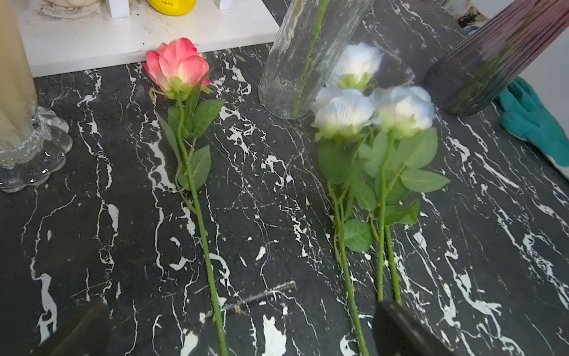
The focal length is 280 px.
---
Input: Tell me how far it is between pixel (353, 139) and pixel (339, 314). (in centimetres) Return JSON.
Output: {"result_cm": 18.5}
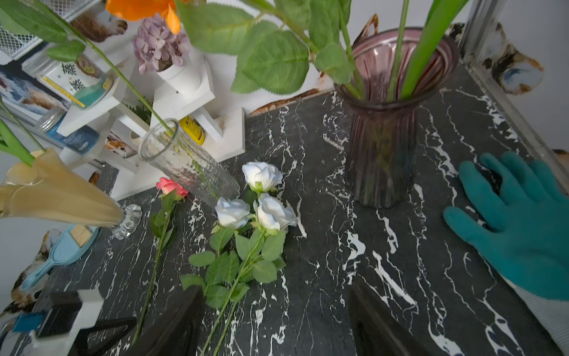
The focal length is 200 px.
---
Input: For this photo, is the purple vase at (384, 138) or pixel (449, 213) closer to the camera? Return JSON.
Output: {"result": "purple vase at (384, 138)"}
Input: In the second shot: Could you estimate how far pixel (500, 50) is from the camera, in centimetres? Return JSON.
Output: {"result_cm": 37.3}
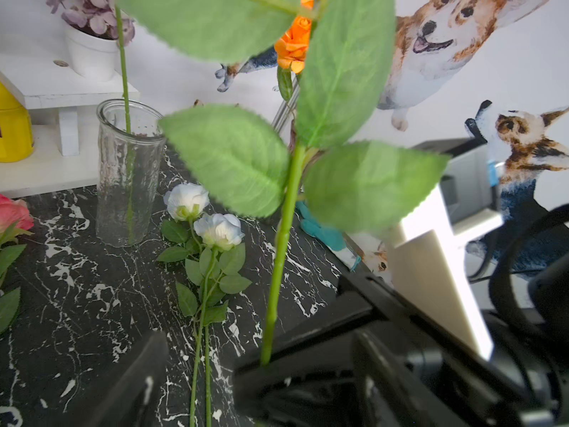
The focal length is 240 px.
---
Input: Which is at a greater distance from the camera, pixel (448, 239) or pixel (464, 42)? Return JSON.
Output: {"result": "pixel (464, 42)"}
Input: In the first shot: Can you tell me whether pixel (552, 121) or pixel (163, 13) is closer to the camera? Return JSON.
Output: {"result": "pixel (163, 13)"}
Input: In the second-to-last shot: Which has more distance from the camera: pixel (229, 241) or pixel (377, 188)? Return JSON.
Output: {"result": "pixel (229, 241)"}
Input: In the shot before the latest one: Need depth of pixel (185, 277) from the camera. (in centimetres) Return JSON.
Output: {"result_cm": 34.8}
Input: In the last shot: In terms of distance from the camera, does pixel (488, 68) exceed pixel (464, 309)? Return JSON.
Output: {"result": true}
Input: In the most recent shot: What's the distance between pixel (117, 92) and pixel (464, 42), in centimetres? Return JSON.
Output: {"result_cm": 66.8}
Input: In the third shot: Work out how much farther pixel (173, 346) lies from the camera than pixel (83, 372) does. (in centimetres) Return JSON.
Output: {"result_cm": 6.2}
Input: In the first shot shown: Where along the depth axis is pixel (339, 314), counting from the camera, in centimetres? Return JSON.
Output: {"result_cm": 29.4}
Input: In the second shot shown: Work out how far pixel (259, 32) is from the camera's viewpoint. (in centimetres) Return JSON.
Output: {"result_cm": 13.9}
